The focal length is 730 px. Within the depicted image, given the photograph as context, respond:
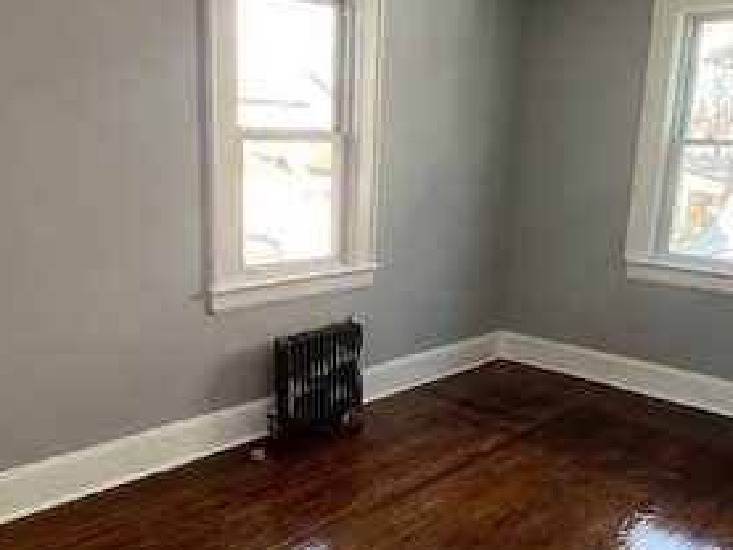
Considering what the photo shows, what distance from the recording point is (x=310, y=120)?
11.4 ft

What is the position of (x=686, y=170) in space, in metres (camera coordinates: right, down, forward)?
(1.69, -0.54, 3.94)

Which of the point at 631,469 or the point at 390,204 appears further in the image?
the point at 390,204

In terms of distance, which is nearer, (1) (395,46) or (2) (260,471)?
(2) (260,471)

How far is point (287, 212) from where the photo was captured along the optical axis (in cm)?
347

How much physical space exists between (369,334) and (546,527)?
5.04 ft

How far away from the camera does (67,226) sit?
8.64 ft

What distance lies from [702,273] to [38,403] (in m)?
3.26

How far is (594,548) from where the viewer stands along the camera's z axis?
252cm

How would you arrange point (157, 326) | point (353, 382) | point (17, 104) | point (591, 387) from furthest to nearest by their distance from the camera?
point (591, 387), point (353, 382), point (157, 326), point (17, 104)

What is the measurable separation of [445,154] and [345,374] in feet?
4.64

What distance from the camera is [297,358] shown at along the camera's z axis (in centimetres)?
332

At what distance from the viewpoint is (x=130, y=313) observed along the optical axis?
2855 millimetres

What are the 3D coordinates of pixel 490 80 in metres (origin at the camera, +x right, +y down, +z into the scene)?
(0.72, -1.11, 4.33)

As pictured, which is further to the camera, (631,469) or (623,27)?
(623,27)

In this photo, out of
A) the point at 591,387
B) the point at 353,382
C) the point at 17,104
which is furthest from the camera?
the point at 591,387

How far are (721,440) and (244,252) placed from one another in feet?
8.05

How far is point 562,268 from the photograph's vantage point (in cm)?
447

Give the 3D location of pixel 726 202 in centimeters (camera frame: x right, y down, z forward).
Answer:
(186, -36, 384)

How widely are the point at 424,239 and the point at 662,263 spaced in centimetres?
130

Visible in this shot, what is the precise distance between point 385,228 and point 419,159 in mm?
437

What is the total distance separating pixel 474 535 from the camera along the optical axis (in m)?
2.57

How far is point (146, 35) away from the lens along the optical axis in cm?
276
